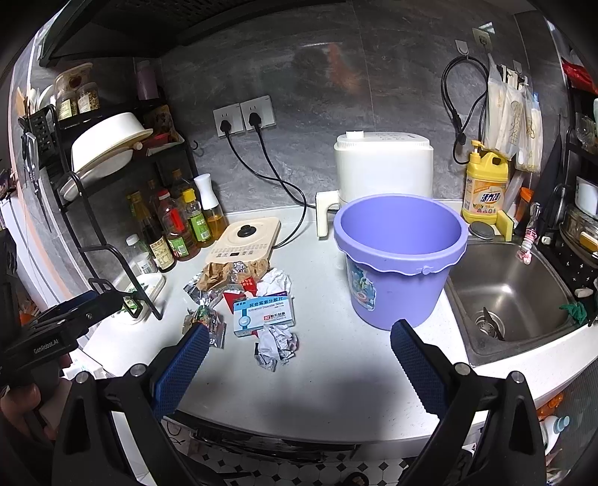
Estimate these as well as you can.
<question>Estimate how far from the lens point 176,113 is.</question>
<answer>Around 54.2 centimetres.</answer>
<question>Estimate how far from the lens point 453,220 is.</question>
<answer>Around 28.9 centimetres.</answer>
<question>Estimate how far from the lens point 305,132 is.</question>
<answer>Around 55.6 centimetres.</answer>
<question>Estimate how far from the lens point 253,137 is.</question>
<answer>Around 58.0 centimetres.</answer>
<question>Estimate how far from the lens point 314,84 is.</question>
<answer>Around 47.1 centimetres.</answer>
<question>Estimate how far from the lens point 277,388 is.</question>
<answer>Around 29.3 centimetres.</answer>
